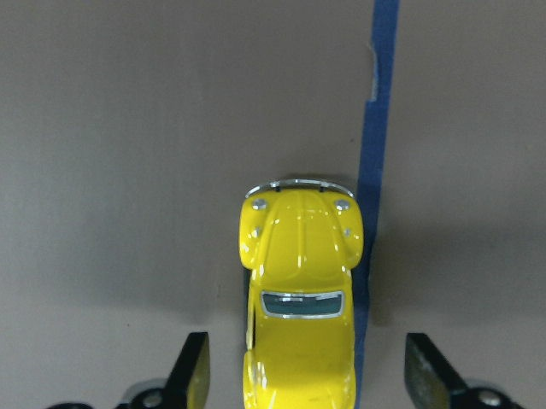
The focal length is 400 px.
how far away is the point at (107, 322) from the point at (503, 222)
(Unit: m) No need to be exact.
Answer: 0.18 m
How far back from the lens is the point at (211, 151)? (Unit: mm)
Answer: 166 mm
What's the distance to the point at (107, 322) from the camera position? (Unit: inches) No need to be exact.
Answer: 7 in
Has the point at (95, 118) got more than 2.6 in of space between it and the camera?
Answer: yes
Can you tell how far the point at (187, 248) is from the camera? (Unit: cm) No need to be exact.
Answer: 17 cm
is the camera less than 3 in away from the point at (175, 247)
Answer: no
